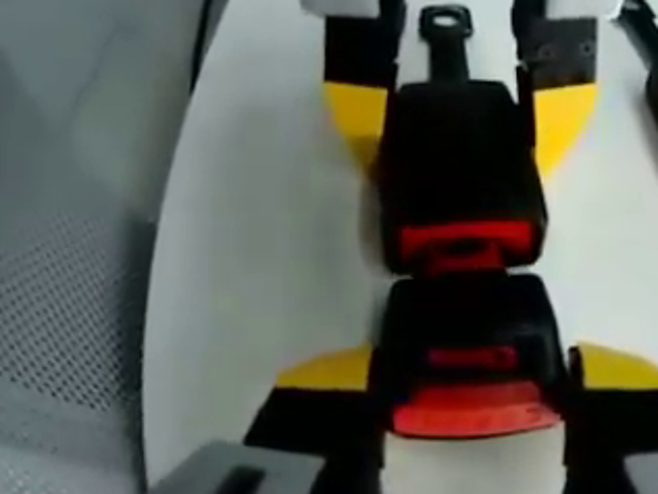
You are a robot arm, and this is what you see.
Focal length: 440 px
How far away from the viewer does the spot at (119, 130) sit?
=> 200 millimeters
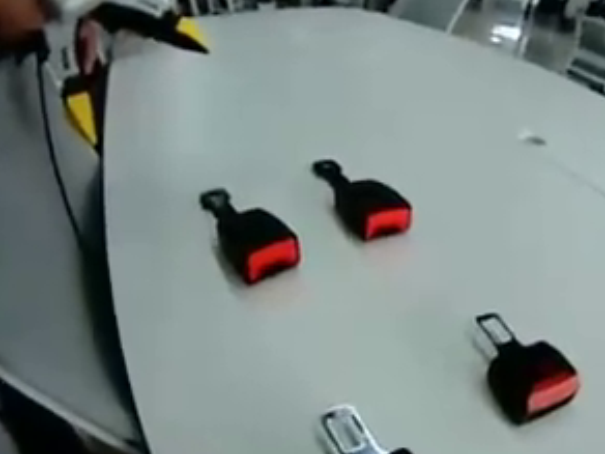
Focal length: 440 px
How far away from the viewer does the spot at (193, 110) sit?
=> 676 millimeters
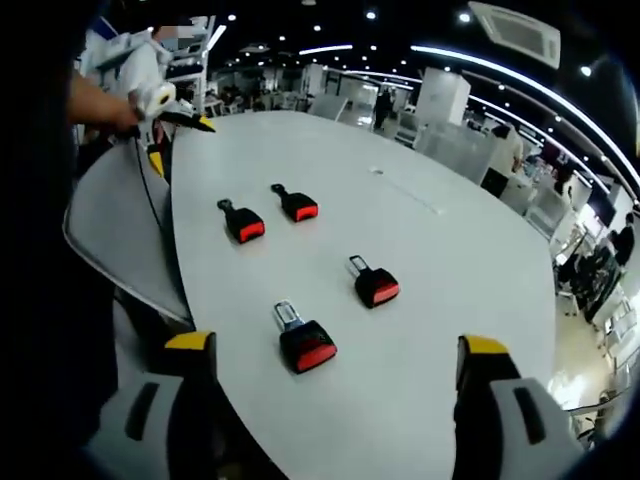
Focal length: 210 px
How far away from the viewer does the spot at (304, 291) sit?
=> 277 millimeters
